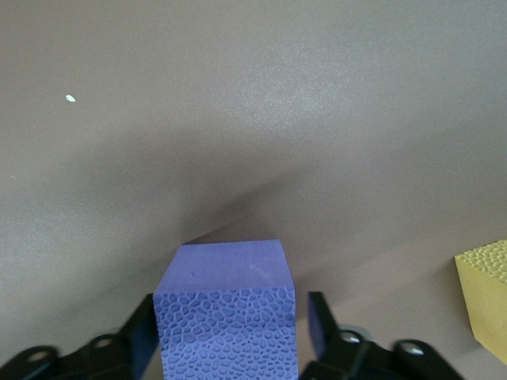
1. How far is the block near (226, 313) displaced sideways from the gripper fingers in millimeters? No need to be exact.
2 to the left
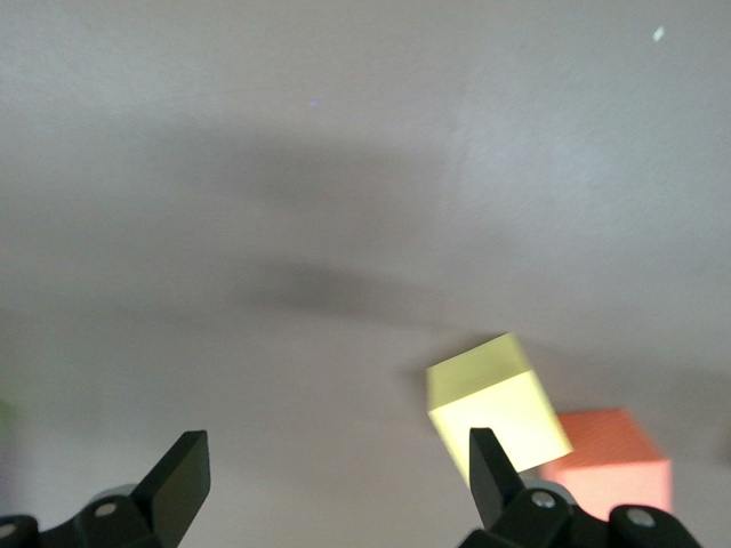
2. How far is the yellow cube near (493, 404) displaced sideways from the gripper fingers in millimeters? No need to be exact.
87 to the right
